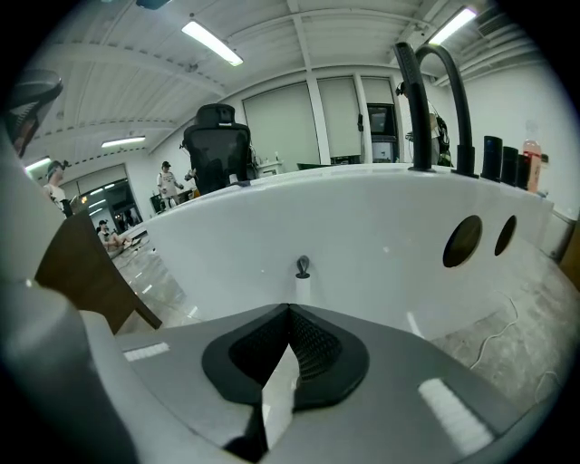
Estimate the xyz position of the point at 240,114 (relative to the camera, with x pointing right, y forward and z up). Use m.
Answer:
(-1.180, 2.536, 2.874)

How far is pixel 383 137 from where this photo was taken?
230.8 cm

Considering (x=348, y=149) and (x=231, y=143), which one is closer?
(x=231, y=143)

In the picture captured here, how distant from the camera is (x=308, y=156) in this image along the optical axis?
281.9cm

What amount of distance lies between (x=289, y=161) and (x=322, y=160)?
2.474 ft

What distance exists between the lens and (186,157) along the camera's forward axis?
116.10 inches

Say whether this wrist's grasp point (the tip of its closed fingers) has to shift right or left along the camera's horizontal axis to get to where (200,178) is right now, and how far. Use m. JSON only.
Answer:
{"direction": "left", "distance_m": 0.585}

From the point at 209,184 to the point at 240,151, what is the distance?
0.34m

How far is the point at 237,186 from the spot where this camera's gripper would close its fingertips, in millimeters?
657

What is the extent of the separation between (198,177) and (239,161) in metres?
0.33

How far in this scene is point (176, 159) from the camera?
3016mm

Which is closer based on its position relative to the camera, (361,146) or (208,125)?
(208,125)

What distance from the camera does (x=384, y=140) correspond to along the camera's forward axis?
2.33m

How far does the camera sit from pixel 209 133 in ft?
2.21

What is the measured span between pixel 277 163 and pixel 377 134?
2.33m

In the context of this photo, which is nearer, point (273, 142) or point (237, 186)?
point (237, 186)

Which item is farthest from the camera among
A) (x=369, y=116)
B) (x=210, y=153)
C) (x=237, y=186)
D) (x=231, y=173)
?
(x=369, y=116)

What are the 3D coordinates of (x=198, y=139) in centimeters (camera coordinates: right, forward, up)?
(-56.2, 64.0, 58.5)

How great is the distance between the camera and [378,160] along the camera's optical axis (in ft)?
8.53

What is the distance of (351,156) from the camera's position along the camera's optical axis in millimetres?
2641

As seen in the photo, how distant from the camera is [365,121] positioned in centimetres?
214.0

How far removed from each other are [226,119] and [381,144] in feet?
10.71

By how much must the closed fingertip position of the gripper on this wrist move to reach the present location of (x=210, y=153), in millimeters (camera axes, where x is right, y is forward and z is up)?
(-513, 639, 586)

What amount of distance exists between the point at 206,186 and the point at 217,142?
0.30 m

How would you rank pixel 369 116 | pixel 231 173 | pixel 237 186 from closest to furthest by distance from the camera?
pixel 237 186 < pixel 231 173 < pixel 369 116

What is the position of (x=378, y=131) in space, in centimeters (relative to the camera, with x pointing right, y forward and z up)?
(195.2, 228.0, 227.6)
